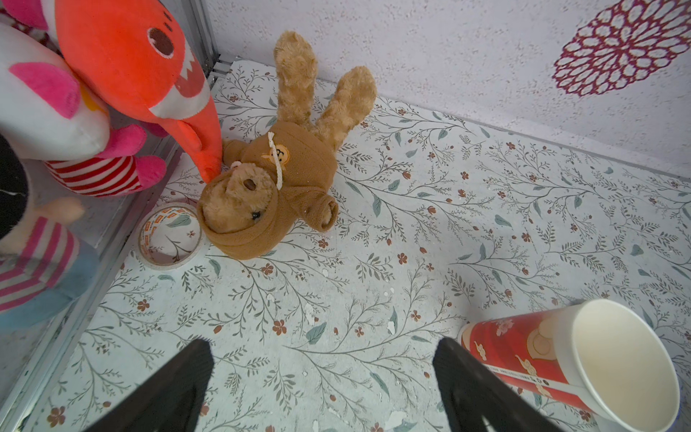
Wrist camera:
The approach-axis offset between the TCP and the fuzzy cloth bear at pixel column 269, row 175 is 22 centimeters.
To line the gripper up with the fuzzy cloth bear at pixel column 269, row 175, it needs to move 7 centimeters left.
